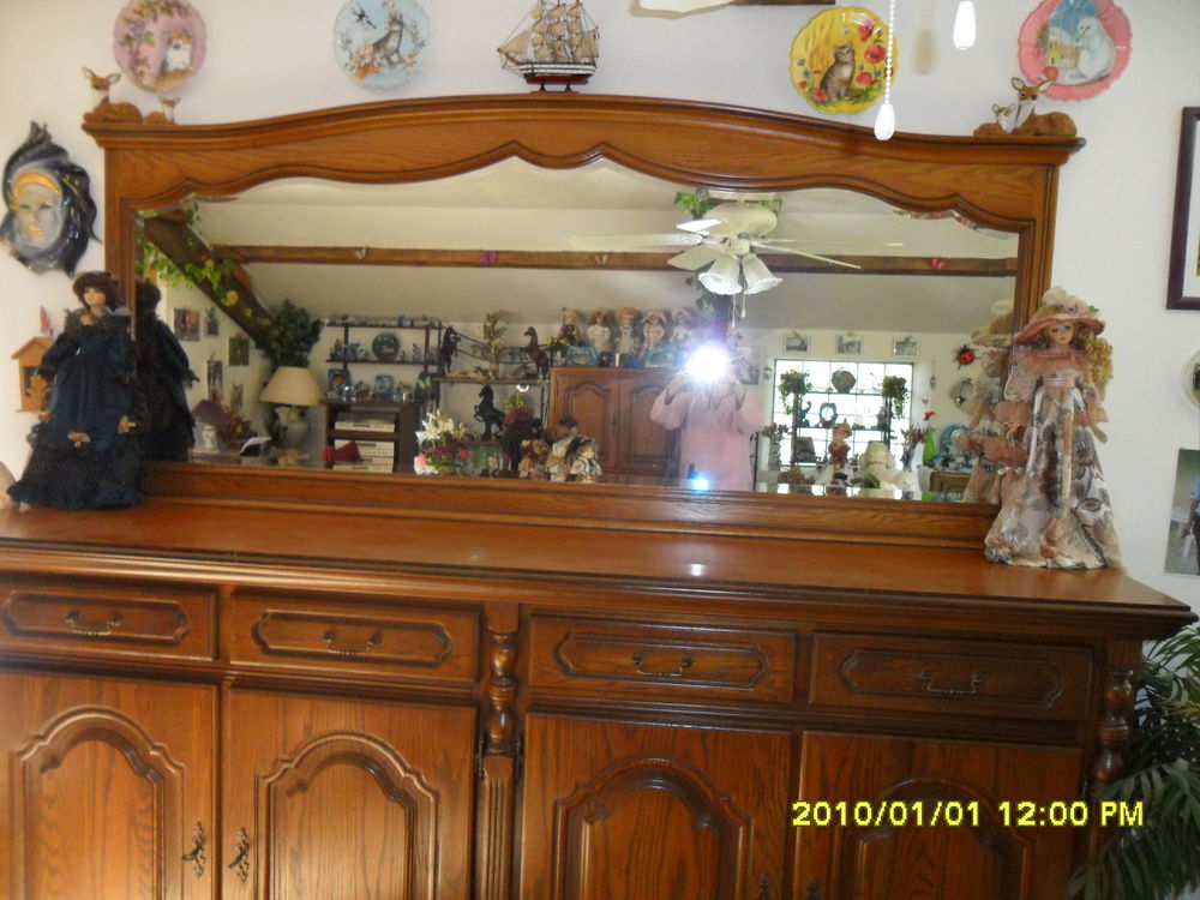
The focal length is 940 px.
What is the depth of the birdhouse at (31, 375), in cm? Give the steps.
Endpoints: (33, 337), (27, 413)
True size ≈ 16.8 cm
Size in pixels = √((33 − 27)² + (413 − 337)²) = 76 px
Distance = focal length × true size / size in pixels = 940 × 16.8 / 76 = 207.8 cm
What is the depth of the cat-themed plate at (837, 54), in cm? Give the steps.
Endpoints: (837, 6), (837, 115)
True size ≈ 21.4 cm
Size in pixels = 115 − 6 = 109 px
Distance = focal length × true size / size in pixels = 940 × 21.4 / 109 = 184.6 cm
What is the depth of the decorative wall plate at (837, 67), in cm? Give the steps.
Endpoints: (837, 6), (837, 115)
True size ≈ 21.4 cm
Size in pixels = 115 − 6 = 109 px
Distance = focal length × true size / size in pixels = 940 × 21.4 / 109 = 184.6 cm
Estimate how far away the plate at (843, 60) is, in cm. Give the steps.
Endpoints: (837, 6), (837, 115)
True size ≈ 21.4 cm
Size in pixels = 115 − 6 = 109 px
Distance = focal length × true size / size in pixels = 940 × 21.4 / 109 = 184.6 cm
